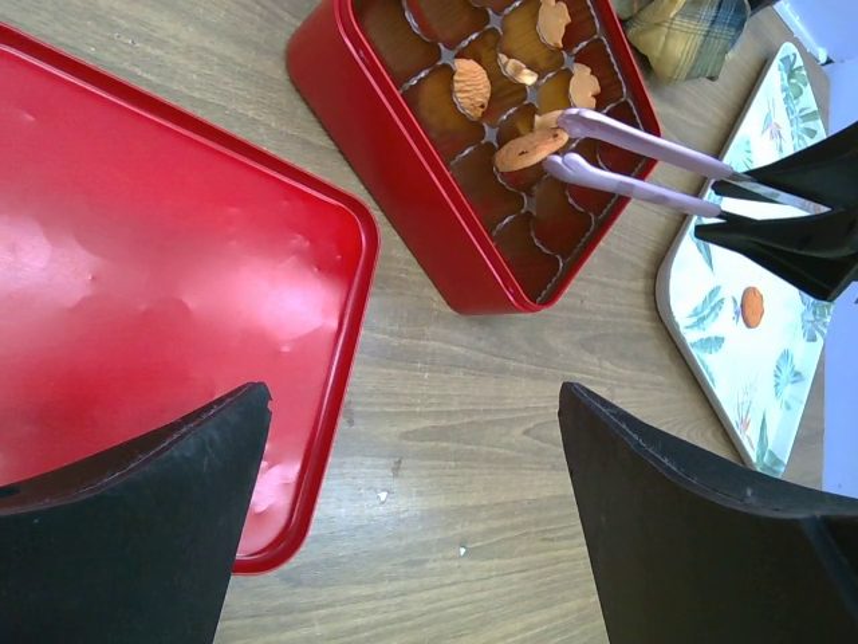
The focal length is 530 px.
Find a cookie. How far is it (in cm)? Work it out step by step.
Position in the image: (526, 150)
Opposite edges: (495, 162), (567, 136)
Span in pixels = √((567 − 495)² + (162 − 136)²) = 77 px
True span ≈ 3.9 cm
Distance from the camera = focal length × true span / span in pixels = 530 × 3.9 / 77 = 26.8 cm
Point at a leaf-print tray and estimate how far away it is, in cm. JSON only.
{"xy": [755, 372], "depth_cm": 55.5}
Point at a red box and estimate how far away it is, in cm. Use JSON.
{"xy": [477, 255], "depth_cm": 26.2}
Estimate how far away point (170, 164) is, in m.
0.226
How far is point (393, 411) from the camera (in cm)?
29.1
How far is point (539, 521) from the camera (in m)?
0.358
